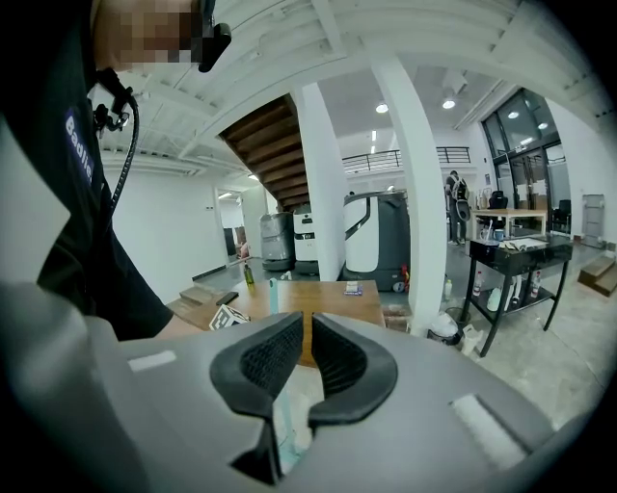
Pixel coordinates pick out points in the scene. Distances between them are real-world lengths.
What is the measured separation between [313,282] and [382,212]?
0.943m

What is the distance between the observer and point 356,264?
149.4 centimetres

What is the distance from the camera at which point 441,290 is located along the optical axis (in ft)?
2.770

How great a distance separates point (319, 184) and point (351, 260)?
2.816 ft

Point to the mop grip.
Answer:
(271, 294)

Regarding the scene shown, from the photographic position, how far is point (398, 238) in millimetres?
1287

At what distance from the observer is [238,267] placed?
3314 mm

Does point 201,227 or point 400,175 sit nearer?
point 201,227

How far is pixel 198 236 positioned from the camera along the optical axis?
2704 mm

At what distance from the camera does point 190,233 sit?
2.534 meters

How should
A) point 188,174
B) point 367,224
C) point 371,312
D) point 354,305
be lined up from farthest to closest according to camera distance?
point 188,174
point 367,224
point 354,305
point 371,312

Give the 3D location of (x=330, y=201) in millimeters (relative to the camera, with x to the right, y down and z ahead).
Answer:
(247, -464, 1695)

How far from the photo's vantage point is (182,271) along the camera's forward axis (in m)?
2.322

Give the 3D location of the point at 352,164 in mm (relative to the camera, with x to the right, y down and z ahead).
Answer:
(2003, -3572, 6212)

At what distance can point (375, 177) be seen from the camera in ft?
19.205

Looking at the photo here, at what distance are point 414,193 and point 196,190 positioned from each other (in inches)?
147.75

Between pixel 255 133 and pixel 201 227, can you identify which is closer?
pixel 255 133

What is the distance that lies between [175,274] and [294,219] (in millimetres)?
2547
